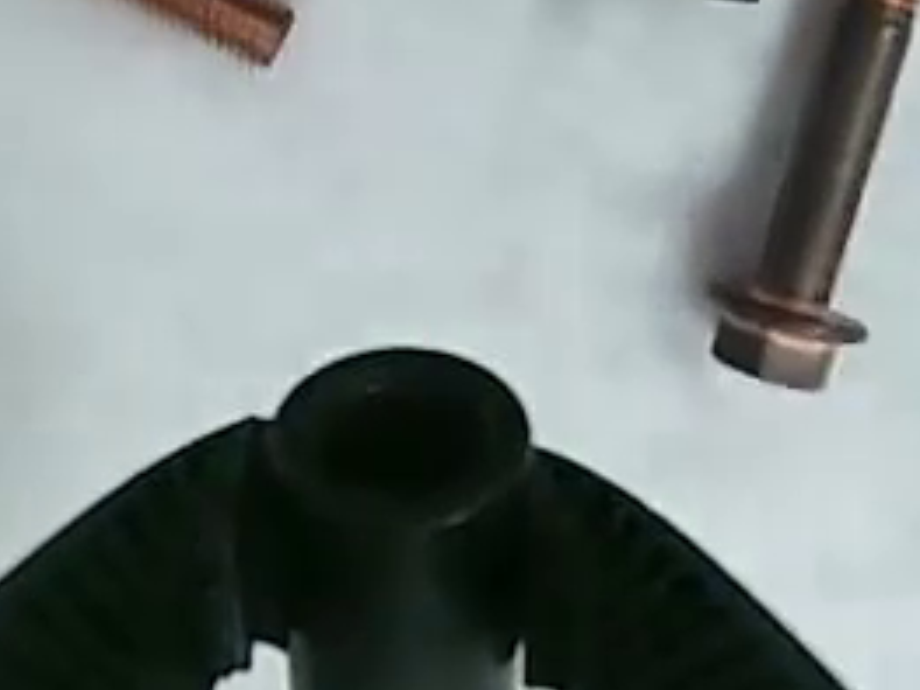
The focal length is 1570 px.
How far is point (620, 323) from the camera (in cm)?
20.4
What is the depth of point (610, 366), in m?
0.205
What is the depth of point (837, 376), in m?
0.206
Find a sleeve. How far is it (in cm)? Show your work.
Location: (393, 649)
Endpoints: (288, 588), (512, 588)
Span in the image = 512 − 288 = 224 px
Real span ≈ 1.7 cm
Distance from the camera = focal length × real span ÷ span in the image = 1570 × 1.7 ÷ 224 = 11.9 cm
